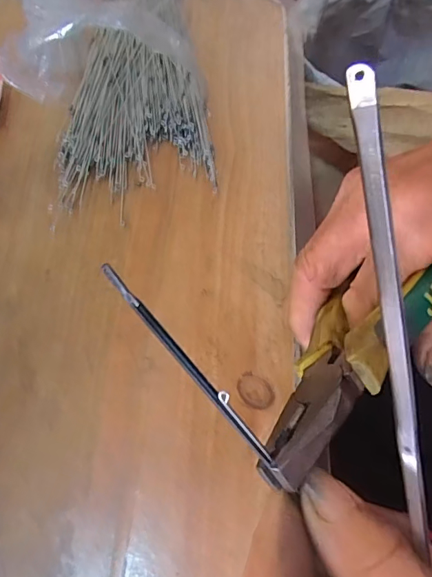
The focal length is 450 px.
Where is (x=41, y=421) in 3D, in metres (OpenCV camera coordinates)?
(-0.095, 0.072, 0.252)

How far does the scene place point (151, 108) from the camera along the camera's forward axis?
0.318 meters

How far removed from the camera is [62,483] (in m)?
0.241

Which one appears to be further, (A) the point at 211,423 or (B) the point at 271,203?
(B) the point at 271,203

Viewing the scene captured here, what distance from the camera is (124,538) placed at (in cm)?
23.2

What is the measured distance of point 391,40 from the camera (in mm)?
641

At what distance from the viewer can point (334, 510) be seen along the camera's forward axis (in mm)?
148

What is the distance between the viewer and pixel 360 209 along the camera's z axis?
0.643ft

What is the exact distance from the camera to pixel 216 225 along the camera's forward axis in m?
0.292

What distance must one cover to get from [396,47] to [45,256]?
62.2cm

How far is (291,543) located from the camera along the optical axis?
14.2 centimetres

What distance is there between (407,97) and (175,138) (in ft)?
0.731

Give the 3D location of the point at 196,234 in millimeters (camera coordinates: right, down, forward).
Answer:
(-13, -35, 288)

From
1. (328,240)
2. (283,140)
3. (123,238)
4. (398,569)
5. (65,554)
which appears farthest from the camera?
(283,140)

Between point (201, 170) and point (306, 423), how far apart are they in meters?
0.199

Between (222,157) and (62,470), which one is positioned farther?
(222,157)

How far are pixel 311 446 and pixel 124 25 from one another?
26.5 centimetres

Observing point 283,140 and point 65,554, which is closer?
point 65,554

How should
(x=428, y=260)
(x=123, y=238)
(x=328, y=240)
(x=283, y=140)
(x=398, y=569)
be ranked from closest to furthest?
(x=398, y=569) < (x=428, y=260) < (x=328, y=240) < (x=123, y=238) < (x=283, y=140)

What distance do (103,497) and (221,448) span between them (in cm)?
6.4

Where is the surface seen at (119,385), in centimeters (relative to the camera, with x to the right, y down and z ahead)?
(-5.4, 5.3, 25.5)

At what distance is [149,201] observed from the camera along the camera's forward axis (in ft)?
0.964
